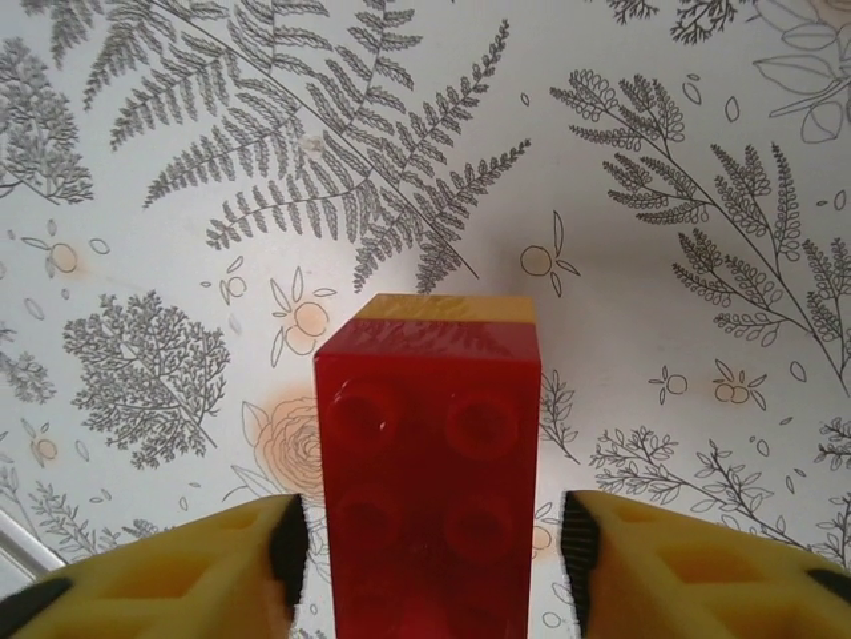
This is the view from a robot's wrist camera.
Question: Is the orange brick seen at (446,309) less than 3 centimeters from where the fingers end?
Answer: nope

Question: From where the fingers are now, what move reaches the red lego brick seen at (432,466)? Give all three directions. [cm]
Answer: left 0.1 centimeters, up 1.4 centimeters and back 0.3 centimeters

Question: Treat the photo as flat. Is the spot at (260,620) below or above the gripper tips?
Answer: below

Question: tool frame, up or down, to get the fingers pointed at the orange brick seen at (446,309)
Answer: up

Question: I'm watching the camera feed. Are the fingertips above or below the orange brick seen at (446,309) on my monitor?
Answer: below

